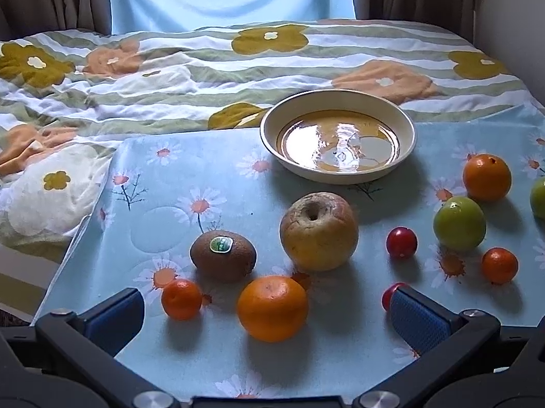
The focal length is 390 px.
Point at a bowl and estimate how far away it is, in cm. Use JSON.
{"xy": [328, 136], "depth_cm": 51.1}
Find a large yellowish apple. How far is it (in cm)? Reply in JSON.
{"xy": [319, 227], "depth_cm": 32.6}
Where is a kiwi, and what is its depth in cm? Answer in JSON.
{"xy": [222, 254], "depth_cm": 34.5}
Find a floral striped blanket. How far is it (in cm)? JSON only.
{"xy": [33, 115], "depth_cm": 102.6}
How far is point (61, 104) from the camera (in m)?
1.07
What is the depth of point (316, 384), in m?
0.28
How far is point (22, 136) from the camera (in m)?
0.95
